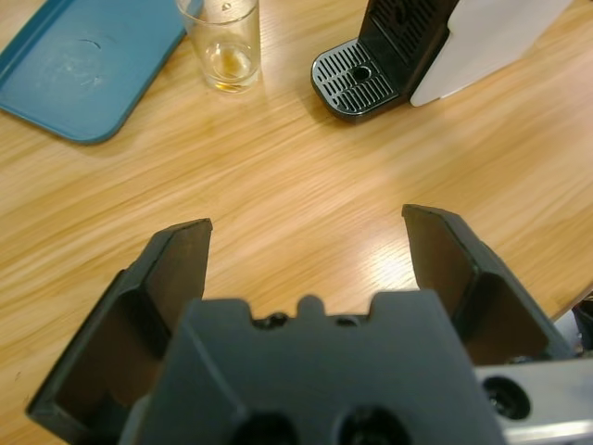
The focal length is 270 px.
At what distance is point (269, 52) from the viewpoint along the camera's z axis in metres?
0.326

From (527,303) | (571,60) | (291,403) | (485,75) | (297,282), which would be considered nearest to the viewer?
(291,403)

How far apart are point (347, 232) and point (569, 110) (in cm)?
34.2

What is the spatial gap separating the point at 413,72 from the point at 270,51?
0.170m

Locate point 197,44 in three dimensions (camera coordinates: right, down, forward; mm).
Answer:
(-98, -182, 255)

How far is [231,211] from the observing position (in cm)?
28.4

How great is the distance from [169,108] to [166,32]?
0.322 ft

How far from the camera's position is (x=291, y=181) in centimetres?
29.6

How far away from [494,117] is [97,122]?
452mm

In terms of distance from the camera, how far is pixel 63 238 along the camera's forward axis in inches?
10.45

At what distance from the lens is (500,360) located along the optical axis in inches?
2.86

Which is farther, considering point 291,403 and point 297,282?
point 297,282

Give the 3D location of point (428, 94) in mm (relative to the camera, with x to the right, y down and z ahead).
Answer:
(140, -162, 305)

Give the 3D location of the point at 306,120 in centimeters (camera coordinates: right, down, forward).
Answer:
(0.4, -13.5, 31.2)

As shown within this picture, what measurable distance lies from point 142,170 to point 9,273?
0.157m

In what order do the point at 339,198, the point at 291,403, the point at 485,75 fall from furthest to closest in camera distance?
the point at 485,75, the point at 339,198, the point at 291,403

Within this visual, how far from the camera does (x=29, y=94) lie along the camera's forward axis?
0.286 m

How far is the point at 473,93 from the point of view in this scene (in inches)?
13.28

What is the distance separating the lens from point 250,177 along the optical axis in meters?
0.294

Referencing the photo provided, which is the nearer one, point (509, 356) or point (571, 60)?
point (509, 356)

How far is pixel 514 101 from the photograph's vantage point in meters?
0.340

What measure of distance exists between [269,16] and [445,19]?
223mm

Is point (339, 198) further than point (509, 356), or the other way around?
point (339, 198)
